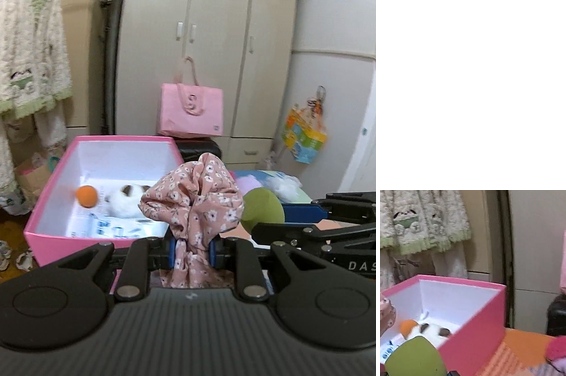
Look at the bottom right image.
Q: Say which is nearer to the lens: the cardigan seen at [408, 194] or the magenta pompom seen at [560, 347].
1: the magenta pompom
2: the cardigan
A: 1
Q: Depth of the spot at [524, 248] from the viewer?
1: 94.2in
2: 44.4in
A: 2
Q: Could you estimate how far the box seen at [473, 332] is from the camera?
1: 13.4in
2: 8.1in
A: 1
Q: Estimate the depth separation of the spot at [529, 323] relative to the spot at [560, 228].
1: 13.2in
2: 7.5in
A: 2
Q: What depth does the camera see the spot at [480, 330] at?
1: 14.3in
2: 6.9in
A: 1
Q: Quick one: how much further out is the spot at [481, 271] than the spot at [488, 350]?
1: 38.3in
2: 21.5in
3: 6.7in
4: 12.0in
A: 1
Q: depth of the spot at [550, 347]
1: 15.6in
2: 7.7in
A: 1
